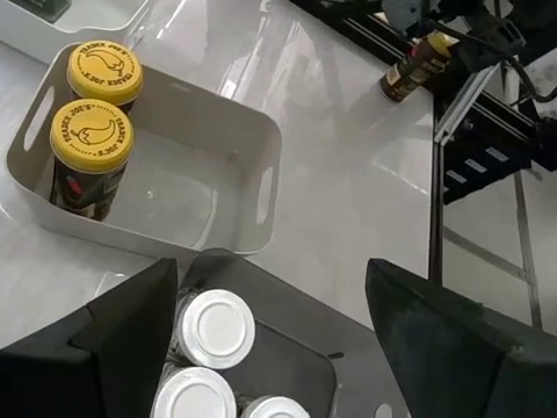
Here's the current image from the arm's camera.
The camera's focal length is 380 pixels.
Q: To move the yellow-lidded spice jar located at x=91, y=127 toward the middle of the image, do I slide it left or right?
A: right
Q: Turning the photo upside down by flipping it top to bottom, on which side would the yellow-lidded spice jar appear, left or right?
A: left
